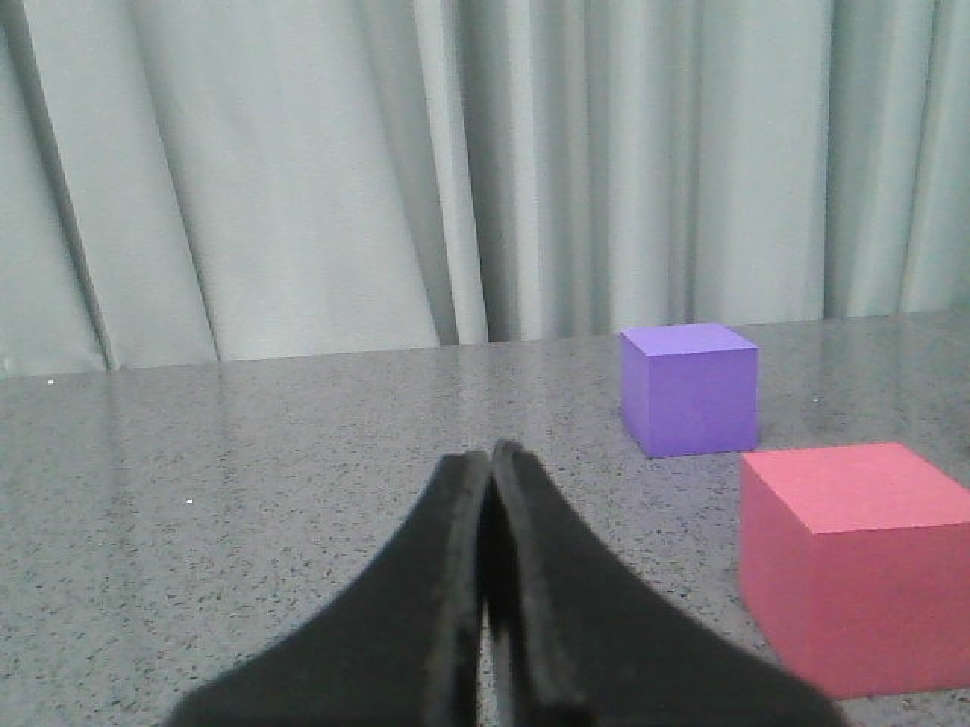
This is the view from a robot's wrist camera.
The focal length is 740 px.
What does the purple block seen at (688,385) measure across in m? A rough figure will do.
Close to 0.08 m.

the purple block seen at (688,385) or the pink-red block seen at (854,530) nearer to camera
The pink-red block is in front.

